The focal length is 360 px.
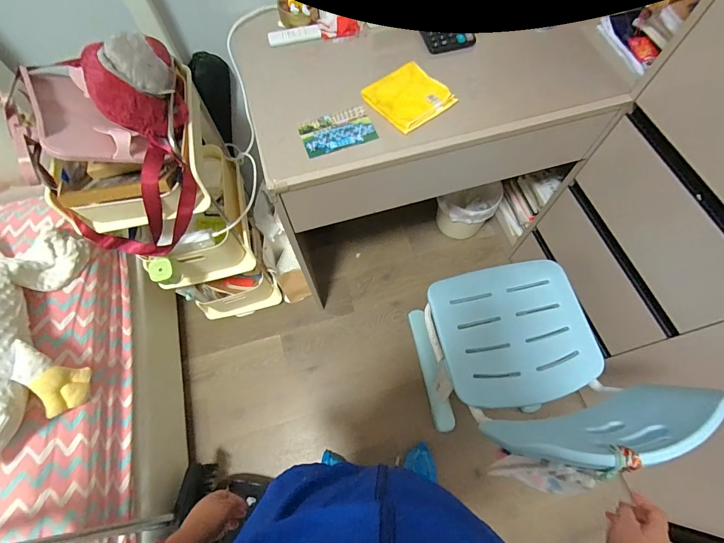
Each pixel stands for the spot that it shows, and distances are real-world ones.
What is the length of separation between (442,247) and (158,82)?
1.103 metres

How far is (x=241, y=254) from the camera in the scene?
1066 millimetres

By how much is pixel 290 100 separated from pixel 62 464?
102.8 centimetres

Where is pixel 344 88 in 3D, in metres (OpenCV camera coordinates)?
(-0.049, -0.525, 1.019)

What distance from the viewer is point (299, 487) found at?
1.205ft

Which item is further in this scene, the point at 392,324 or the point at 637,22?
the point at 392,324

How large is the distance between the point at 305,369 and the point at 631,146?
1.158 metres

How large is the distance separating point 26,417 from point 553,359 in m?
1.228

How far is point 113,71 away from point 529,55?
2.946ft

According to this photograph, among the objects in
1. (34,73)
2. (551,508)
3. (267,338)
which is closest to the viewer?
(34,73)

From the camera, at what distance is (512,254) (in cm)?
140.1

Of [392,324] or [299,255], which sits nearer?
[299,255]

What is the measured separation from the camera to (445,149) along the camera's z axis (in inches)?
28.83

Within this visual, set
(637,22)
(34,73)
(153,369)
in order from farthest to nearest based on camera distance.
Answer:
(153,369) → (637,22) → (34,73)

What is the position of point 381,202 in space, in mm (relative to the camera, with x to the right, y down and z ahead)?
(46, -163, 843)

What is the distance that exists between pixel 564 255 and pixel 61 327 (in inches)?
55.66

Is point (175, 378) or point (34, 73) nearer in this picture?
point (34, 73)

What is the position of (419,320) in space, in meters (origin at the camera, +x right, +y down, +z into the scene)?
(0.214, 0.183, 1.326)

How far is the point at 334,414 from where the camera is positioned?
4.119 feet

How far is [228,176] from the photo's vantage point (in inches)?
42.39

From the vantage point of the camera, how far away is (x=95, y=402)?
34.04 inches

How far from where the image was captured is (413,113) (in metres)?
0.742

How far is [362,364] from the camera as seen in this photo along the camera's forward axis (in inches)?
51.54
